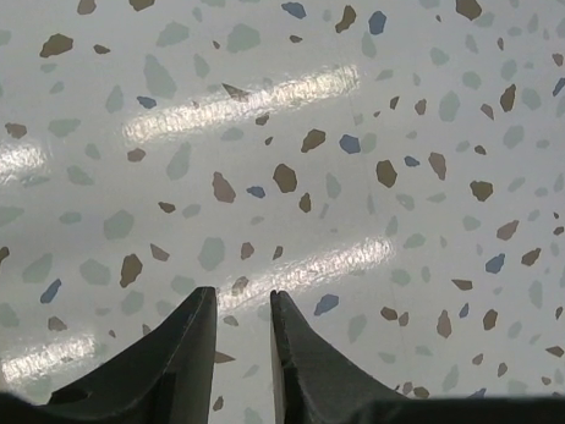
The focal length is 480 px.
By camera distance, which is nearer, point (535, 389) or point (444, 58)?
point (444, 58)

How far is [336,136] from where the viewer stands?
0.313m

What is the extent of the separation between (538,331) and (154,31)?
0.351 m

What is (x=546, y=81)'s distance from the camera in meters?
0.356

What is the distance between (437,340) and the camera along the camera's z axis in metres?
0.347

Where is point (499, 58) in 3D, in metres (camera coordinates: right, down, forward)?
(0.154, -0.110, 0.343)

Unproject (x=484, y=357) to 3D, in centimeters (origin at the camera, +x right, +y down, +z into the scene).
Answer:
(15.2, 11.0, 36.0)

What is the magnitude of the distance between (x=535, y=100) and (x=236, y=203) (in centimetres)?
23.5

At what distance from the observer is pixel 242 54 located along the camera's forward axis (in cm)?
29.2

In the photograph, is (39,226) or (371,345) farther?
(371,345)

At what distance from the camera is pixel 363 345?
1.083 ft

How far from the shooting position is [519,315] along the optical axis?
1.200ft

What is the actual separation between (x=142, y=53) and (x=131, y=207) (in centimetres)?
9.0

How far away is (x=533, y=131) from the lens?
356 mm

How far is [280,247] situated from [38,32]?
188 millimetres

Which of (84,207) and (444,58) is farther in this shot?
(444,58)

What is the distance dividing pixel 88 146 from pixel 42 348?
0.121 metres

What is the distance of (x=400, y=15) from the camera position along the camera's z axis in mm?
319

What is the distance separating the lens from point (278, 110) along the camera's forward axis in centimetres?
30.0

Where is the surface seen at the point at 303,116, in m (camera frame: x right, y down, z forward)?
(0.013, -0.061, 0.305)

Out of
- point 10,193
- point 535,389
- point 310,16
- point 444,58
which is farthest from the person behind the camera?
point 535,389

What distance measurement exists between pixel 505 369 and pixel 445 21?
261 mm

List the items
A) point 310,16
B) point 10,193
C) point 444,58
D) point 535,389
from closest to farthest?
1. point 10,193
2. point 310,16
3. point 444,58
4. point 535,389
